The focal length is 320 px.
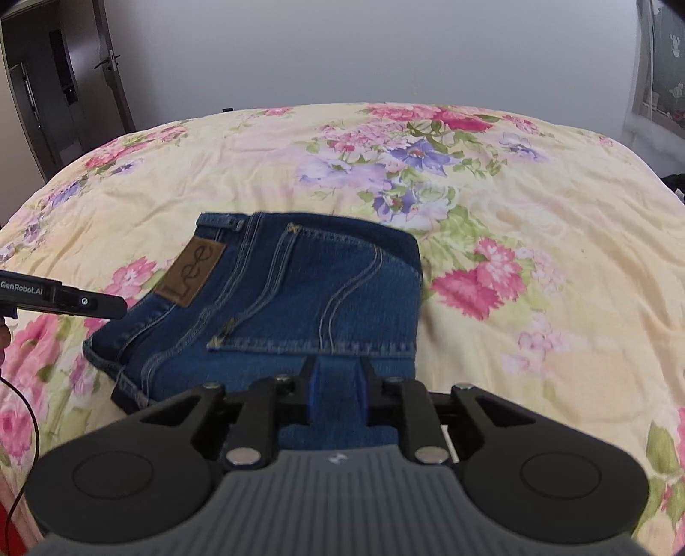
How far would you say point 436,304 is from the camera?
274mm

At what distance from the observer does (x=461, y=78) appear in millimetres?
1342

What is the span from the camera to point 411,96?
1.507 m

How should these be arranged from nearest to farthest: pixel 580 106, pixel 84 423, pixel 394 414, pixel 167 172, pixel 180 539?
pixel 180 539 < pixel 394 414 < pixel 84 423 < pixel 167 172 < pixel 580 106

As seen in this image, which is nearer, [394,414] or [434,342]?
[394,414]

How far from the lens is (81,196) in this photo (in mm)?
542

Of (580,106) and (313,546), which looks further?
(580,106)

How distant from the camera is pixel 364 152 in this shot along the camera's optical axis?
0.479m

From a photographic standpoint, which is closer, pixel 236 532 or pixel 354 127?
pixel 236 532

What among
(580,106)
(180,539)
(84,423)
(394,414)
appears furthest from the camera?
(580,106)

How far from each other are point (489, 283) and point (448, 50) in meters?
1.617

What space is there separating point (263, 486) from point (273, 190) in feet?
1.417

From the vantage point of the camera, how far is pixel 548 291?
0.889 feet

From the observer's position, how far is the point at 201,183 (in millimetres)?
484

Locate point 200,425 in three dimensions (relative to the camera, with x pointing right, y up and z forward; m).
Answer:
(-0.033, -0.033, 0.067)

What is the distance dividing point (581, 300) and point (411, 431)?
0.977 feet

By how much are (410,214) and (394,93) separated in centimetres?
153.5

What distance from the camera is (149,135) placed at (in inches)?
31.04

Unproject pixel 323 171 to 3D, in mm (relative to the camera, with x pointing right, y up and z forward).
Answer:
(-22, 172, 452)

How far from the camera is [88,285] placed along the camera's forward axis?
349mm

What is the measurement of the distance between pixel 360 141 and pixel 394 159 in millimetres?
90

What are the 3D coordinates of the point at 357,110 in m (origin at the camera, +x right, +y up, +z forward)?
(0.041, 0.390, 0.631)

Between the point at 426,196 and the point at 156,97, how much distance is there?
2479 millimetres
